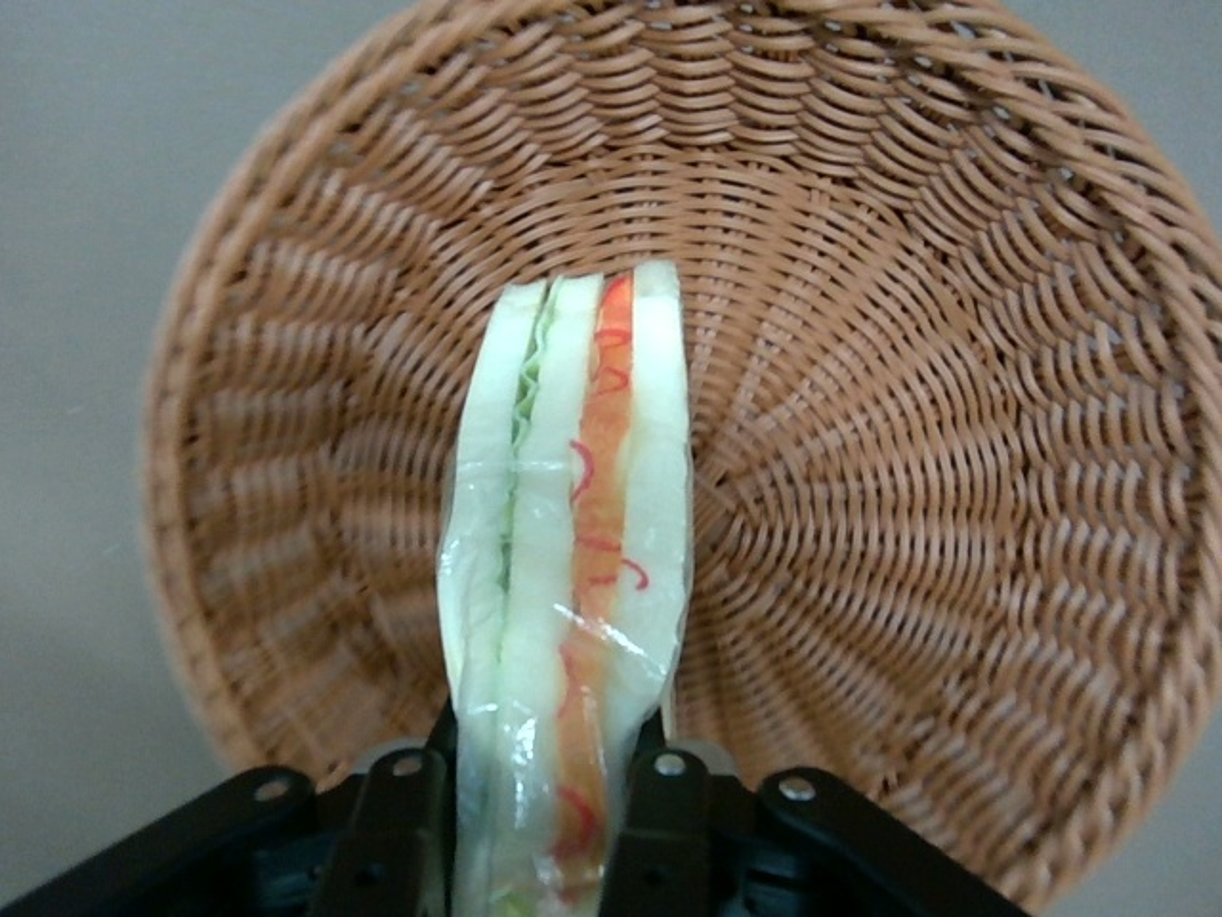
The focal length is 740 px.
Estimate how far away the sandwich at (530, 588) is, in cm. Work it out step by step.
True span ~ 4.9 cm
Opposite edges: (438, 588), (690, 588)
Span in the image = 690 - 438 = 252 px
Distance = focal length * true span / span in the image = 740 * 4.9 / 252 = 14.4 cm
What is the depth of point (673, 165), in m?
0.216
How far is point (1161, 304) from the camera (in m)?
0.178
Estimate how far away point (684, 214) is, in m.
0.219
